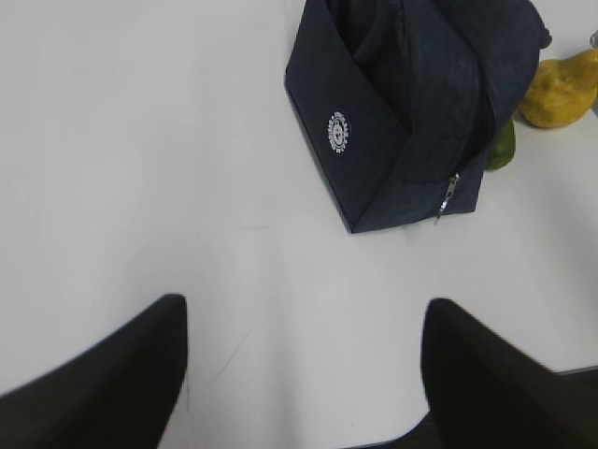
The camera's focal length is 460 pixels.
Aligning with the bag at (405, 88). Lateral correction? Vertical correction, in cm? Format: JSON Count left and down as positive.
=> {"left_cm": -4.2, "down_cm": -5.1}
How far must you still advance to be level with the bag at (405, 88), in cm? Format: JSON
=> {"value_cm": 9.7}
